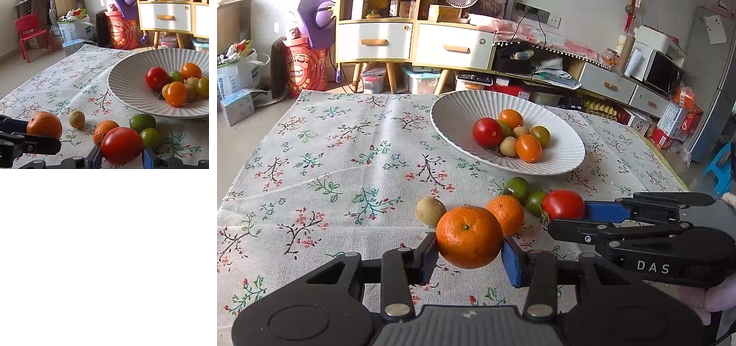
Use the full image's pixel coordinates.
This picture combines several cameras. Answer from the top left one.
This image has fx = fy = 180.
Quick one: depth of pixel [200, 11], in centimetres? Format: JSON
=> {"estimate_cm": 88.1}
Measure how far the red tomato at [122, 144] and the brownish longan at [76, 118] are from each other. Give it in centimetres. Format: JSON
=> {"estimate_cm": 12.1}
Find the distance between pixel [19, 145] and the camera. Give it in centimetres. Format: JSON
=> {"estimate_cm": 11.9}
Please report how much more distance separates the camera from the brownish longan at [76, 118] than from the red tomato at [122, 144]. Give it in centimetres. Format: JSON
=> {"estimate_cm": 10.9}
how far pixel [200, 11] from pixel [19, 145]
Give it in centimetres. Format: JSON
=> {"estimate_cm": 110.0}
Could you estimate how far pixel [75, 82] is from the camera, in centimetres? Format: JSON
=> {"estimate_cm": 36.4}
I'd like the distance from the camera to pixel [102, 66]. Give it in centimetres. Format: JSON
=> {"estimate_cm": 40.7}
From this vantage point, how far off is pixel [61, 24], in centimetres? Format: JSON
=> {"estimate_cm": 158.3}
